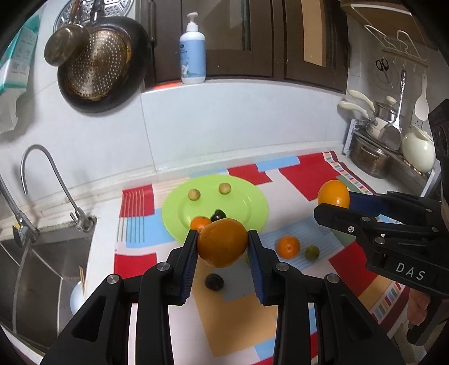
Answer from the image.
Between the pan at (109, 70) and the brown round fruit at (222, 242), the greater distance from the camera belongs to the pan.
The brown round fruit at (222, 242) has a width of 34 mm.
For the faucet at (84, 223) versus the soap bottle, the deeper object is the faucet.
